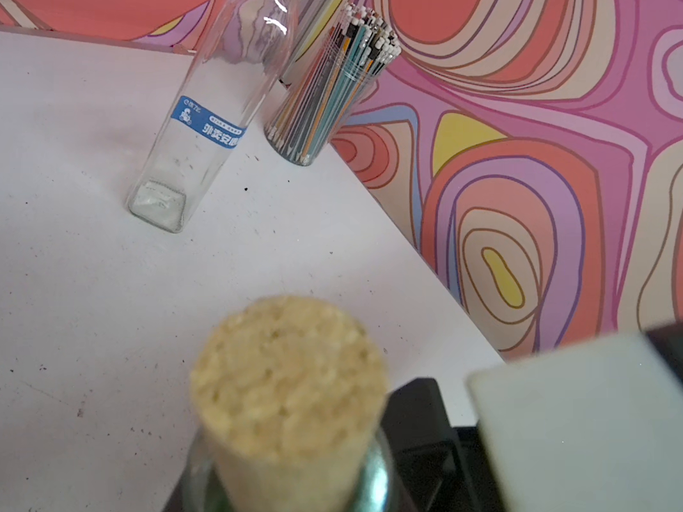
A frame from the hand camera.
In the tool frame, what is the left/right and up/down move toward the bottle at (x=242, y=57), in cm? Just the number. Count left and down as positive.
2.6, -5.0

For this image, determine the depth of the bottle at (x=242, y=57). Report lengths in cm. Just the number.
28.7

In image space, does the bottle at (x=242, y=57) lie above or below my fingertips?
above

